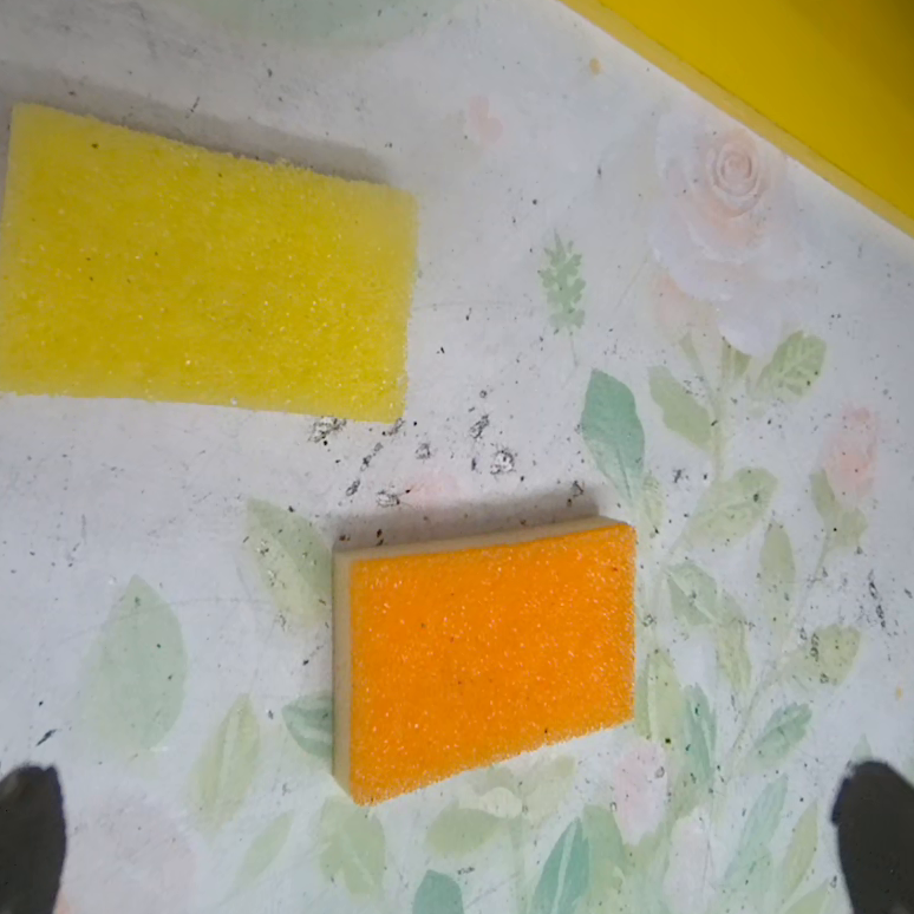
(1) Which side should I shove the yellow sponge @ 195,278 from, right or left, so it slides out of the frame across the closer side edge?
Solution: right
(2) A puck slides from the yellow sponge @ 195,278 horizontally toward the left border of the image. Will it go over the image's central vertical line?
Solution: no
